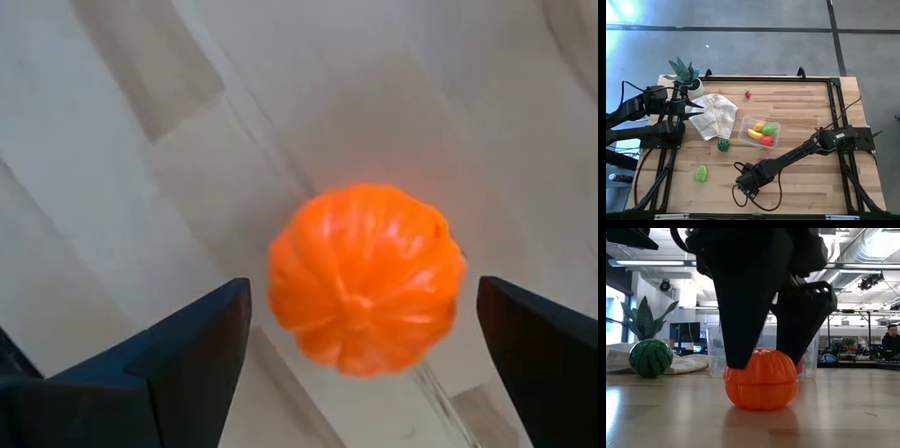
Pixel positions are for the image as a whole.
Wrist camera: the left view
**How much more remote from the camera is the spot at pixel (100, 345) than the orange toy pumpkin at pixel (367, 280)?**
It's 2.9 inches deeper.

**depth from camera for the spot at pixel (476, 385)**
5.3 inches from the camera.

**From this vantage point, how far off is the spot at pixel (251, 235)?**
It's 5.4 inches away.

